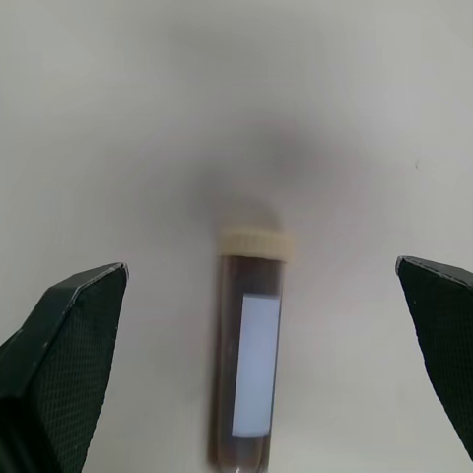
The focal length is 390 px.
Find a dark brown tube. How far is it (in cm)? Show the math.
Location: (251, 355)
Edge pixels: (220, 348), (276, 354)
Span in pixels = sqrt((276 - 220)^2 + (354 - 348)^2) = 56 px
Physical span: about 2.3 cm
Distance from the camera = focal length * physical span / span in pixels = 390 * 2.3 / 56 = 16.0 cm
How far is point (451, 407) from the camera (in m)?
0.08
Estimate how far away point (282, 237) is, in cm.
16.4
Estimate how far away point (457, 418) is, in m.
0.07
